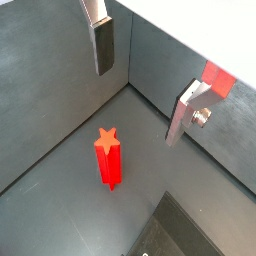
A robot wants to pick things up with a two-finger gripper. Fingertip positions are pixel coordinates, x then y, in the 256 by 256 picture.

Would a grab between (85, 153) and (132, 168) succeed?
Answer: Yes

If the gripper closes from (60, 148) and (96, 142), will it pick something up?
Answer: No

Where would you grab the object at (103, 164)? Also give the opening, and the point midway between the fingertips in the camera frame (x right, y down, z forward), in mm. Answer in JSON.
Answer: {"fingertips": [[90, 159], [126, 151]], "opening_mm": 56, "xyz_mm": [-25, 30, 239]}

